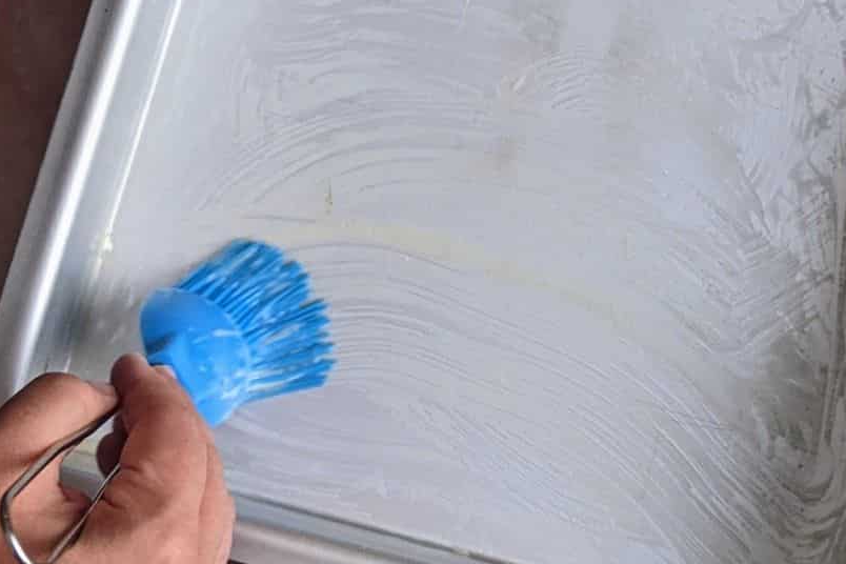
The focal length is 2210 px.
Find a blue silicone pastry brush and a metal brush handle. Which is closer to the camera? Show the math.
Blue silicone pastry brush: pixel (212, 354), depth ~ 72.7 cm
Metal brush handle: pixel (29, 479), depth ~ 63.4 cm
Comparison: 63.4 < 72.7
Answer: metal brush handle
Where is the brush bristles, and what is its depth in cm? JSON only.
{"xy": [269, 316], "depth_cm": 75.1}
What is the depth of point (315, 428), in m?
0.758
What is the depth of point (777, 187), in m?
0.767
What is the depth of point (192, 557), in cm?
66.7
